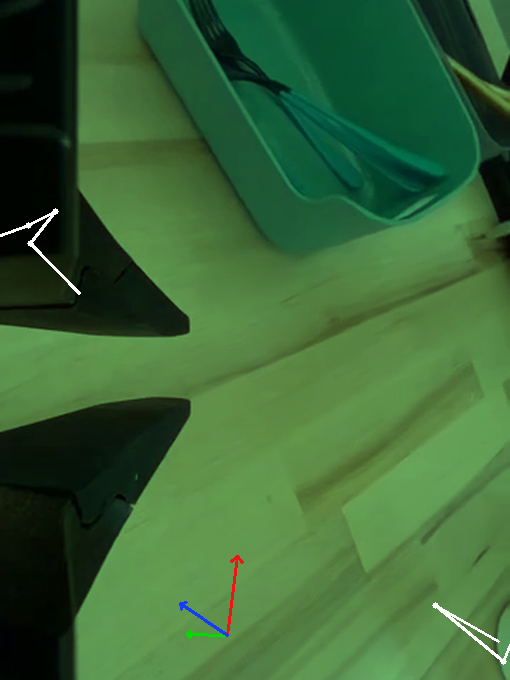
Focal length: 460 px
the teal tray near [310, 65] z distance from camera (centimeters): 32.0
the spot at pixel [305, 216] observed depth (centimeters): 23.9
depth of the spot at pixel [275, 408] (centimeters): 25.8
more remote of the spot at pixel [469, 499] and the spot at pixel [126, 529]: spot at pixel [469, 499]
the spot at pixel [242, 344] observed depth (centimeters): 25.5
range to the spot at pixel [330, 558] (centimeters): 25.7
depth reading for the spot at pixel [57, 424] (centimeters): 9.0
